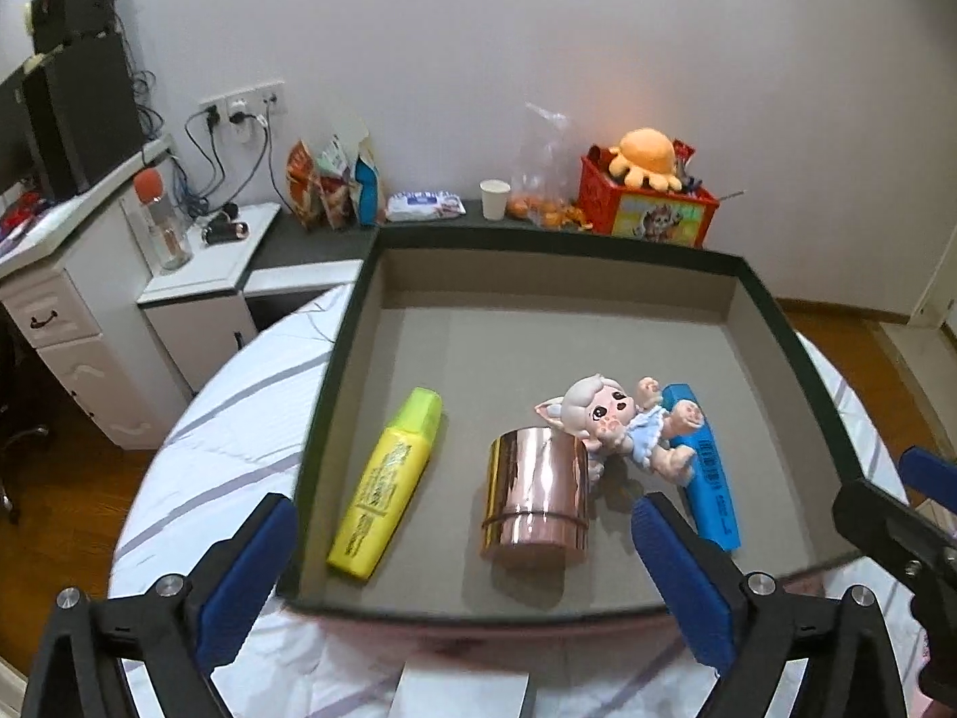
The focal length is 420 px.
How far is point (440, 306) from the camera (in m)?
0.293
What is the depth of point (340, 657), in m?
0.150
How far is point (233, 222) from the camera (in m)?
0.885
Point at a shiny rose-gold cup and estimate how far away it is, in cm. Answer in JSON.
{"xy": [537, 486], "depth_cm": 16.1}
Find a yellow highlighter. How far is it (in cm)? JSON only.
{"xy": [397, 462], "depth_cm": 19.7}
